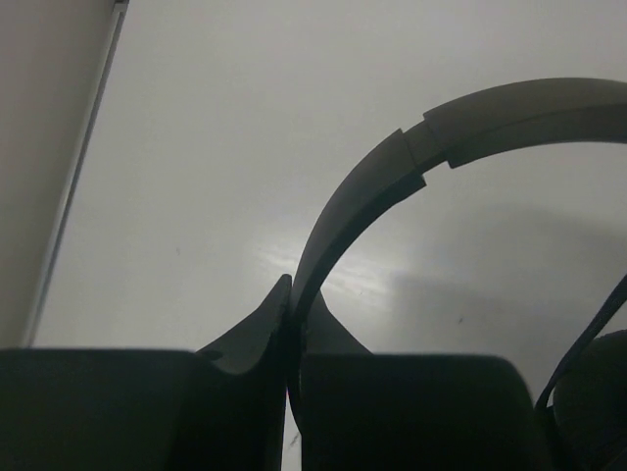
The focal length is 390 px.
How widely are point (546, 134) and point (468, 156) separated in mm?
14

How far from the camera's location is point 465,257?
0.29 m

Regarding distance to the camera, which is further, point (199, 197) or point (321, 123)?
point (199, 197)

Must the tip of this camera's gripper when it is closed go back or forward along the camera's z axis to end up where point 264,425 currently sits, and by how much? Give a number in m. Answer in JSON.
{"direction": "back", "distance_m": 0.091}

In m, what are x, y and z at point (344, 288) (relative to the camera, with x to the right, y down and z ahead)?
(0.025, 0.041, 0.317)

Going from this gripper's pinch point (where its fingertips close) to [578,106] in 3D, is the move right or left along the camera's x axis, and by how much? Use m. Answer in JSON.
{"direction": "right", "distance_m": 0.053}

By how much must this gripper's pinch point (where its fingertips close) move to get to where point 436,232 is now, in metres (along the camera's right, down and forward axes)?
(0.102, -0.022, 0.151)

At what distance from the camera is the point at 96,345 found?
15.33 inches

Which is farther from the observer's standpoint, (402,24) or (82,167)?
(82,167)

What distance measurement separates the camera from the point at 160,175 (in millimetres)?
390

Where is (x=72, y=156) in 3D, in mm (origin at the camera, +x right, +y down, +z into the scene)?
(-277, -95, 438)

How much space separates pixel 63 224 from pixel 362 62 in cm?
36.2

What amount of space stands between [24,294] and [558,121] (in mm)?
539

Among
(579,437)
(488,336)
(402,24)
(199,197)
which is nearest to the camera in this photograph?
(579,437)

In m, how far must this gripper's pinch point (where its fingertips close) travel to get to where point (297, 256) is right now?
0.18

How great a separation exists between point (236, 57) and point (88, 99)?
0.19m

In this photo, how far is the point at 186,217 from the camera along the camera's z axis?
14.71 inches

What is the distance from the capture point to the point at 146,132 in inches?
15.81

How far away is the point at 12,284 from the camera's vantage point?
1.437 ft

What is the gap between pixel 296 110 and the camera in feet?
1.15

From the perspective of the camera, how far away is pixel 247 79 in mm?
371

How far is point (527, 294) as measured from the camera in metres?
0.28

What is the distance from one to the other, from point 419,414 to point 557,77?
0.34 m

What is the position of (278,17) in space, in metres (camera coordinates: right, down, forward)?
(-0.034, -0.214, 0.369)

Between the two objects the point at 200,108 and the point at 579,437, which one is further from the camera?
the point at 200,108

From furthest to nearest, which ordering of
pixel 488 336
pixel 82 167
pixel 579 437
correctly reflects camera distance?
1. pixel 82 167
2. pixel 488 336
3. pixel 579 437

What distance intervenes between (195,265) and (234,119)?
0.14 meters
